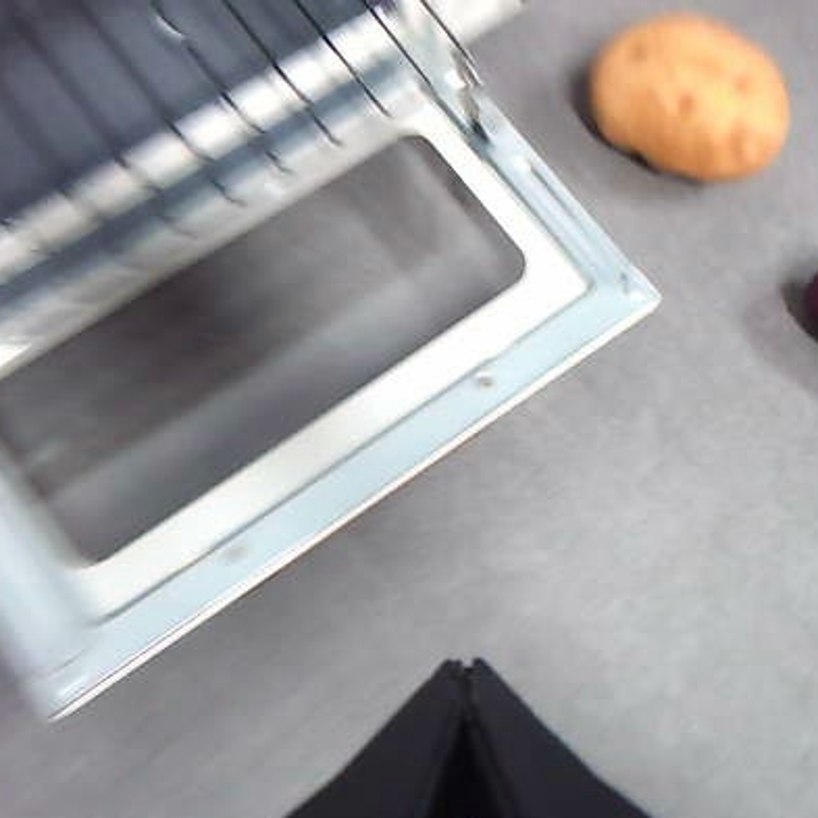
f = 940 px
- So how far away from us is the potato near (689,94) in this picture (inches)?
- Approximately 16.5 inches
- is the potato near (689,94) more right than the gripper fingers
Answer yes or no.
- Yes
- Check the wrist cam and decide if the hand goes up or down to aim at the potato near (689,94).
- Up
